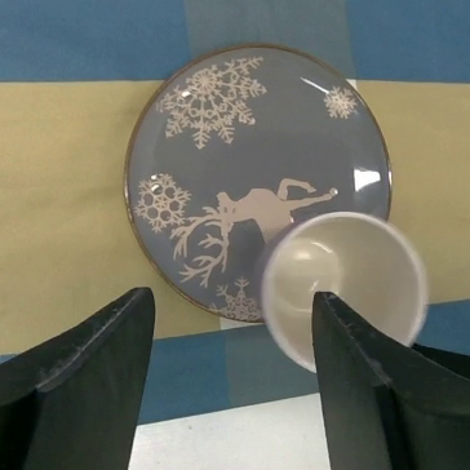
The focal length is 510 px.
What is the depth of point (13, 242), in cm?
35.7
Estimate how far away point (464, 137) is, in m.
0.45
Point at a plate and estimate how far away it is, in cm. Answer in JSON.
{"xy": [255, 142], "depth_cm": 39.8}
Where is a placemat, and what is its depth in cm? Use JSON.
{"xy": [60, 30], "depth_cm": 36.2}
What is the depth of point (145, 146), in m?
0.37
